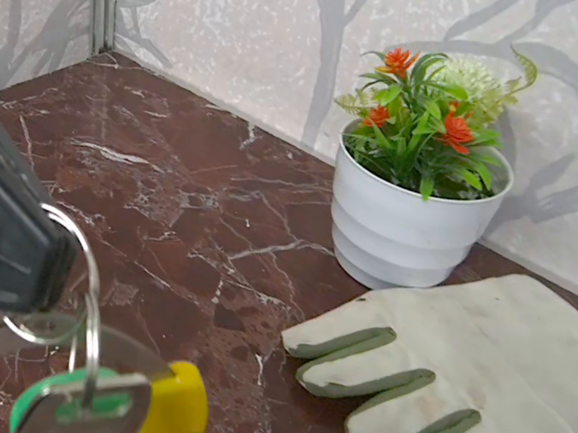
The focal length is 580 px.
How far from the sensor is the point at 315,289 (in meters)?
0.575

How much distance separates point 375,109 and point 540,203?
228 millimetres

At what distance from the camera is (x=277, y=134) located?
78.1 centimetres

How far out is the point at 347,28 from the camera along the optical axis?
711 millimetres

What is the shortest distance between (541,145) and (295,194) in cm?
22.4

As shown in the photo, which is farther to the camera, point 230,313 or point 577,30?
point 577,30

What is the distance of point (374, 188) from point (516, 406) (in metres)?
0.167

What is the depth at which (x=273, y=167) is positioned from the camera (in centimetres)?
71.0

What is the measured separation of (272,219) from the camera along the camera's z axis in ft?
2.096

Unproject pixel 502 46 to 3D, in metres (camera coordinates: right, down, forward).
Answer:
(0.187, -0.156, 0.642)

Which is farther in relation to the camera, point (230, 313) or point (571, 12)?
point (571, 12)

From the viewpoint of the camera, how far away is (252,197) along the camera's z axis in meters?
0.659

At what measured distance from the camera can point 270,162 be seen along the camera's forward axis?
2.353ft

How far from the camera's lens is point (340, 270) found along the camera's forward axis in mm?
602

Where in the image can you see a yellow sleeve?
[176,426]

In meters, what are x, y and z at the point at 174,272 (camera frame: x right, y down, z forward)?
(-0.106, 0.050, 0.545)

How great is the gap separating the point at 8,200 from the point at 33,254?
0.010 meters
